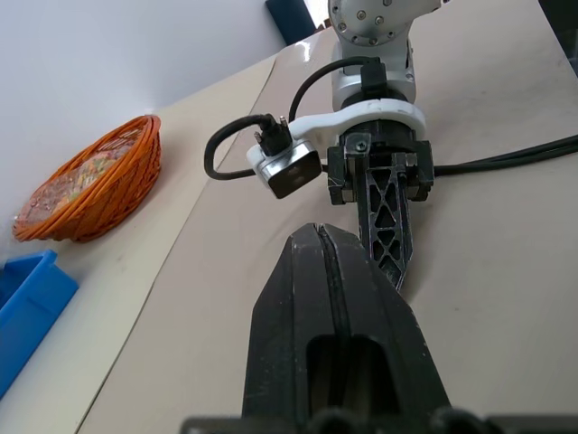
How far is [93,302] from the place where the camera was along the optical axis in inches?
16.96

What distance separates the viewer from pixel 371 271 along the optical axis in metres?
0.072

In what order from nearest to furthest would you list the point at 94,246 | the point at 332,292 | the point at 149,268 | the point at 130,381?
the point at 332,292, the point at 130,381, the point at 149,268, the point at 94,246

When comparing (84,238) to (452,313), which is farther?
(84,238)

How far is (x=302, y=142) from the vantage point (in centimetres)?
23.2

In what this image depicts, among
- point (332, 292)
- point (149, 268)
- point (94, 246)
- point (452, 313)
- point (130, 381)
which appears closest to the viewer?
point (332, 292)

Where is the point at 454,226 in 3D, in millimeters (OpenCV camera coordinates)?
(109, 5, 232)

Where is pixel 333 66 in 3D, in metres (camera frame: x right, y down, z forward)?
(0.032, -0.108, 0.252)

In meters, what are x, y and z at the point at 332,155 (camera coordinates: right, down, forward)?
(0.028, -0.039, 0.224)

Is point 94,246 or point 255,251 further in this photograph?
point 94,246

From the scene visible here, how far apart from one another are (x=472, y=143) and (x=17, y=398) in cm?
51.5

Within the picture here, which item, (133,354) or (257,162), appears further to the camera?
(133,354)

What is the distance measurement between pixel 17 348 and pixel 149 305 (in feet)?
0.591

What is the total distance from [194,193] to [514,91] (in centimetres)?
36.6

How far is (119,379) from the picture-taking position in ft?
1.024

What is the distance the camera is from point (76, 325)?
41.7 cm

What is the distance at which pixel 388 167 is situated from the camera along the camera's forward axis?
0.210 metres

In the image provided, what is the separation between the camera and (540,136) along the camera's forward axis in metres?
0.244

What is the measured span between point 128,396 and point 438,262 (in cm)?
26.5

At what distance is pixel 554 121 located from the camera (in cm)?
24.6

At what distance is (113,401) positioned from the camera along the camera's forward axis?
298 mm

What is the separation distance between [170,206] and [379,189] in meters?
0.351

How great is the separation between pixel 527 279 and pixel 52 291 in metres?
0.489
